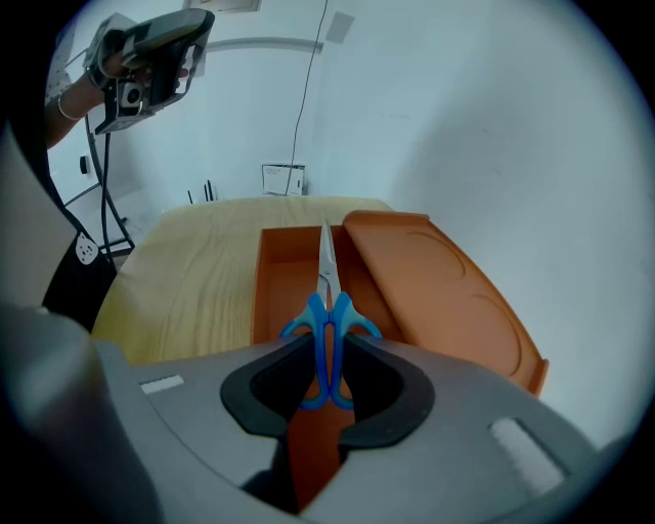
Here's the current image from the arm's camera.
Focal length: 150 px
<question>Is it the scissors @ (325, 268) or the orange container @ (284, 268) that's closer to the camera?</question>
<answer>The scissors</answer>
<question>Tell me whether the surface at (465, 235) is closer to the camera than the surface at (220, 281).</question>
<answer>No</answer>
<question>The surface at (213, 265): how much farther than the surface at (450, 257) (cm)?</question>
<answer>Around 3.3 cm</answer>
